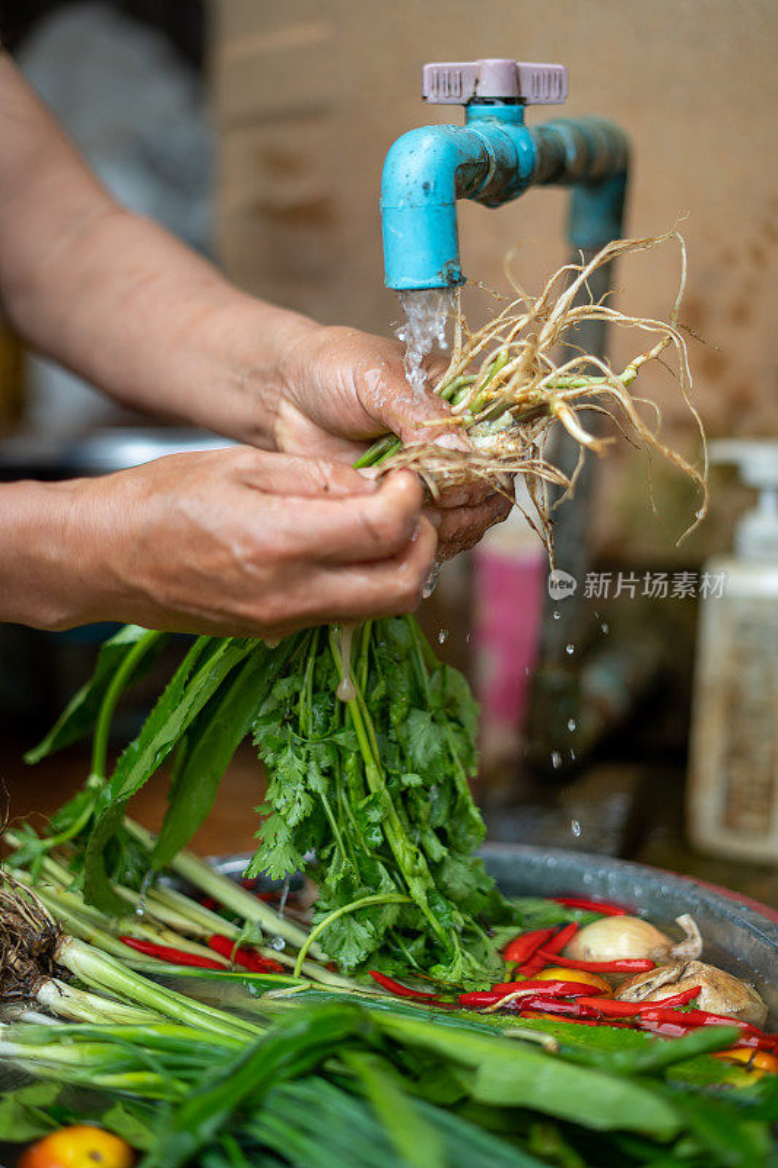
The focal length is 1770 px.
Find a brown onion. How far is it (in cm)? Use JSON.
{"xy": [710, 990], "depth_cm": 84.8}
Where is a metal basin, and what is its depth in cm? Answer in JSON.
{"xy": [648, 897], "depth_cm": 96.3}
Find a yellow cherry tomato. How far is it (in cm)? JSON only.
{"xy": [574, 977], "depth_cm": 88.5}
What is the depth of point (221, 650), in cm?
88.8
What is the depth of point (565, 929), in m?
0.938
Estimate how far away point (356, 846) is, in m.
0.879
